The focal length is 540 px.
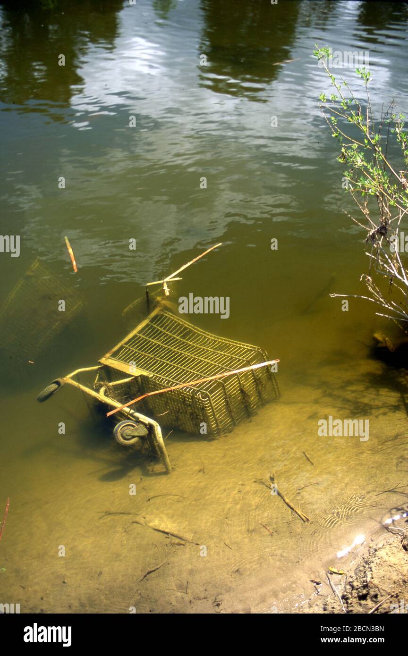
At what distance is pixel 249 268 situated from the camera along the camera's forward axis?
6543 millimetres

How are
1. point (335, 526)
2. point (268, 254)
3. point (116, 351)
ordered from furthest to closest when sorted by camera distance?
point (268, 254) > point (116, 351) > point (335, 526)

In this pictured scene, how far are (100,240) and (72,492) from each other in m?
3.60

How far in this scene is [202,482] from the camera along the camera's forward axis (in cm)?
416

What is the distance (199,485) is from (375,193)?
109 inches

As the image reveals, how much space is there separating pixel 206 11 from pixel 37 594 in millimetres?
16187

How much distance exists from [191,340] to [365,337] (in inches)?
73.0

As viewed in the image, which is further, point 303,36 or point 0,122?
point 303,36

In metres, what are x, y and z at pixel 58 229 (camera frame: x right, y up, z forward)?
(-1.93, 1.31, 7.10)

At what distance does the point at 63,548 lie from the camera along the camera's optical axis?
12.7 ft

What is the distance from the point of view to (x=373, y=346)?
541 cm

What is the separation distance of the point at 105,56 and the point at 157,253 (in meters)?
7.93

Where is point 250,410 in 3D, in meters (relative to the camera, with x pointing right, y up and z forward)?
(0.41, -0.73, 4.73)

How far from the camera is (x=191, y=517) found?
3.88 meters

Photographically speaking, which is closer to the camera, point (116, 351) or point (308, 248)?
point (116, 351)

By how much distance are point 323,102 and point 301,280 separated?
2066 mm

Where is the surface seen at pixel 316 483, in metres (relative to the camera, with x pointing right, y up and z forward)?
(0.83, -1.15, 3.96)

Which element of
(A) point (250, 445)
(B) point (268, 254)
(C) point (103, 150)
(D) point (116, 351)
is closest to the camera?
(A) point (250, 445)

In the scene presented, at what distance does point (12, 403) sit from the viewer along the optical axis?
5297 millimetres

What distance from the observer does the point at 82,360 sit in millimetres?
5645

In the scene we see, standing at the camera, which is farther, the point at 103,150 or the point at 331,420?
the point at 103,150

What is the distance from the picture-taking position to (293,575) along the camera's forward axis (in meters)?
3.32

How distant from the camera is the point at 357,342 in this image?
5.51 m
